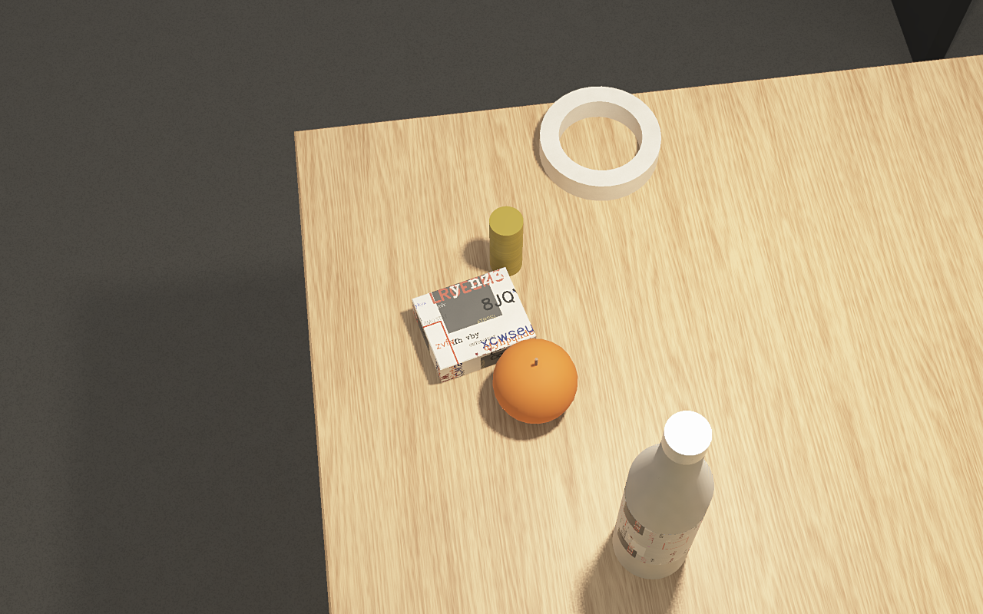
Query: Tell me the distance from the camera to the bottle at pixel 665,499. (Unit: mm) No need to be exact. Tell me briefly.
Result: Looks like 859 millimeters.
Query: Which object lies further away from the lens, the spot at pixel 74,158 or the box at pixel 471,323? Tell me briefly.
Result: Looks like the spot at pixel 74,158.
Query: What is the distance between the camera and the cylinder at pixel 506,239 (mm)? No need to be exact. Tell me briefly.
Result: 1066 millimeters from the camera.
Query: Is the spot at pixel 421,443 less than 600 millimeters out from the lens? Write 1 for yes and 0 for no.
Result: 0
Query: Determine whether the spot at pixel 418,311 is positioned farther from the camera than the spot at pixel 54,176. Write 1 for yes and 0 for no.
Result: 0
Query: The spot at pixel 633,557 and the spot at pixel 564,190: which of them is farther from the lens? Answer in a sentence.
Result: The spot at pixel 564,190 is the more distant one.
